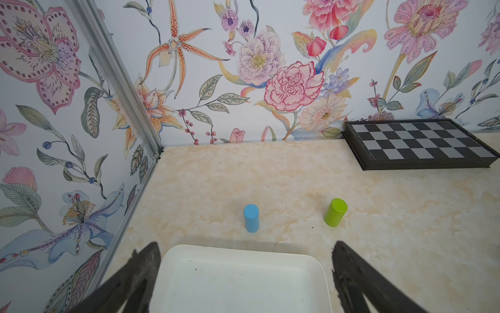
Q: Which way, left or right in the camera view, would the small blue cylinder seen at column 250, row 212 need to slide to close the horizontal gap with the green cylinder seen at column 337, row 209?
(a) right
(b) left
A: (a) right
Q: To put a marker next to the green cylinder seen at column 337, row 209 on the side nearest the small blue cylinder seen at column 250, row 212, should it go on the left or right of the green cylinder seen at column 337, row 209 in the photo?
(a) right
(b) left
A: (b) left
